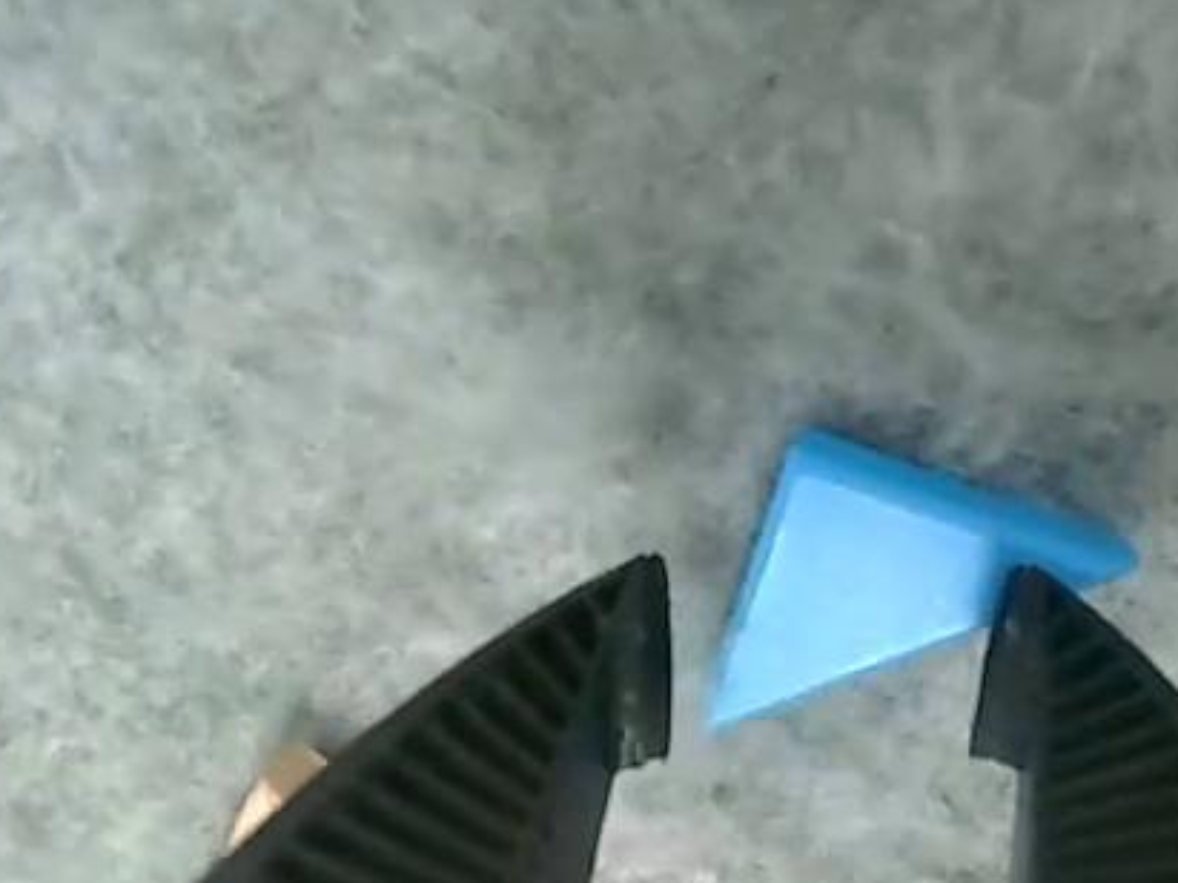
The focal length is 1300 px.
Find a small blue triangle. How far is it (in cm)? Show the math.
Location: (869, 560)
Opposite edges: (847, 443), (925, 650)
Size in the image = sqrt((925 - 847)**2 + (650 - 443)**2) = 221 px
Real size ~ 2.0 cm
Distance from the camera = focal length * real size / size in the image = 1300 * 2.0 / 221 = 11.8 cm
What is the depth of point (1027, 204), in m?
0.113
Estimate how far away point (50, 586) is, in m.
0.159
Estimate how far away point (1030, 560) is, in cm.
11.7
